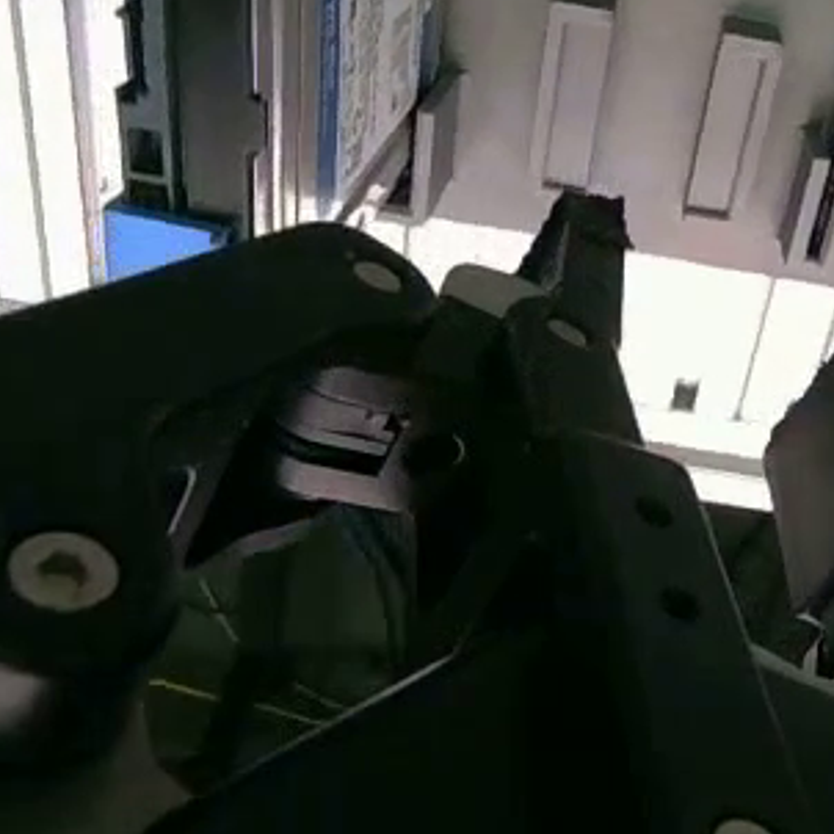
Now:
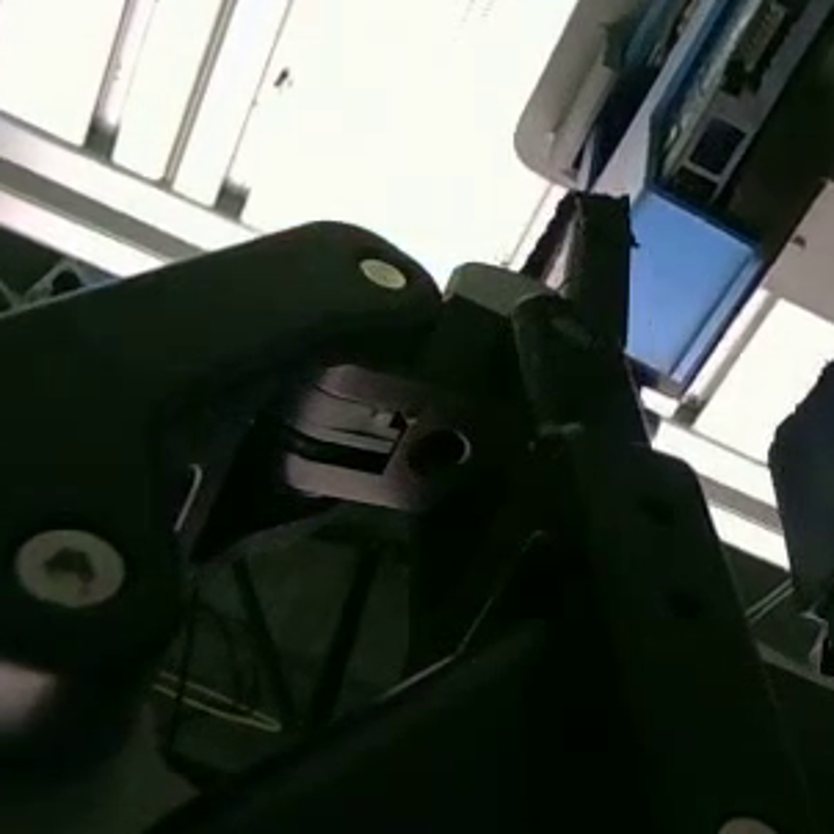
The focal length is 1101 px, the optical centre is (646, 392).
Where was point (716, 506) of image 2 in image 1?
hidden
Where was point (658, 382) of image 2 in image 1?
hidden
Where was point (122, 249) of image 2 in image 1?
hidden
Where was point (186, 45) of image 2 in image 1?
[14, 182]
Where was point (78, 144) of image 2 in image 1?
out of view
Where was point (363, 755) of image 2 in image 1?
on the gripper
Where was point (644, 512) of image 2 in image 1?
on the gripper
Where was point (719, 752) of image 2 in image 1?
on the gripper
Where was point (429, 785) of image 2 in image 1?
on the gripper
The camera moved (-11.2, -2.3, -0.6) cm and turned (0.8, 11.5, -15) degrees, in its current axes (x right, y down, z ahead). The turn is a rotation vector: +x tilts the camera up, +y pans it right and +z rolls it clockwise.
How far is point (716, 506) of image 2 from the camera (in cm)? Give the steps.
Match in image 1: hidden, so can't triangulate
Depth by eye ≈ 39.2 cm
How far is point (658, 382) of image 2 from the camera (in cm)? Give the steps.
Match in image 1: hidden, so can't triangulate
Depth by eye ≈ 18.0 cm
